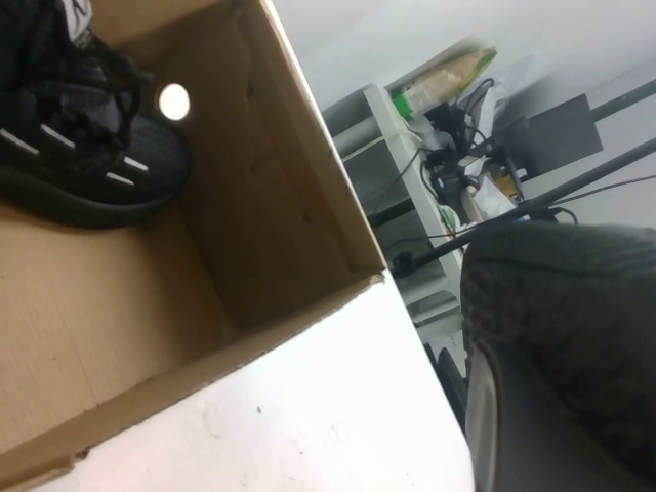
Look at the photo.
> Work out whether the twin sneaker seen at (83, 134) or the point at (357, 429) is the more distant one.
the point at (357, 429)
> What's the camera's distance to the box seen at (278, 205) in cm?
42.8 cm
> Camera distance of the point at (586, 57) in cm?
197.1 cm
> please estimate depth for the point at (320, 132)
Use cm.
41.1 cm
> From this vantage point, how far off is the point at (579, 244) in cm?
9.7 cm
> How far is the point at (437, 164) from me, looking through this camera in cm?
158.4 cm
